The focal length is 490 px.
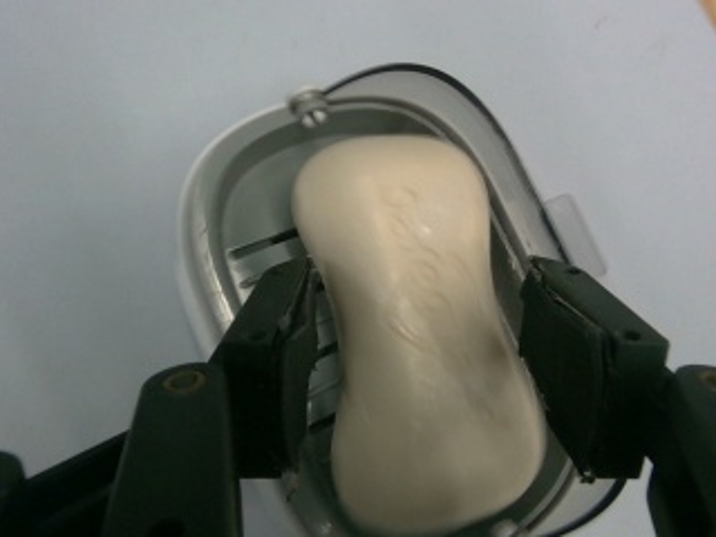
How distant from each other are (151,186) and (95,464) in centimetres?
11.6

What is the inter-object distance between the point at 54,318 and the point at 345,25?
0.465ft

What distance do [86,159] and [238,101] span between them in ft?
0.174

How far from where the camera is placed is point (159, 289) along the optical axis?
0.158m

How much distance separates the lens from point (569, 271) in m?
0.093

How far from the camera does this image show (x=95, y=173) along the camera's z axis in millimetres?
161

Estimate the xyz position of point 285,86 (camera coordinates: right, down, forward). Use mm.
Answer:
(-26, -65, 175)

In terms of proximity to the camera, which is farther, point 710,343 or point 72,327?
point 710,343

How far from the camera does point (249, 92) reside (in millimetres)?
173

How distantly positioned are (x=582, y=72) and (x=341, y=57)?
0.327 ft

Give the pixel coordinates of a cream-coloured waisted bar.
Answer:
(421, 336)

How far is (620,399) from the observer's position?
70 mm

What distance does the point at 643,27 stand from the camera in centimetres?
20.3

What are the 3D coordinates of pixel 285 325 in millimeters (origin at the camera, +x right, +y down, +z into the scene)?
(-11, 9, 78)

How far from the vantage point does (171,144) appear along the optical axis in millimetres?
166

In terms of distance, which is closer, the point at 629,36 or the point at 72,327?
the point at 72,327

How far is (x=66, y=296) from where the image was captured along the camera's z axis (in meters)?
0.154

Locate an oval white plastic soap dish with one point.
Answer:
(198, 224)

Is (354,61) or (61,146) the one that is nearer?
(61,146)
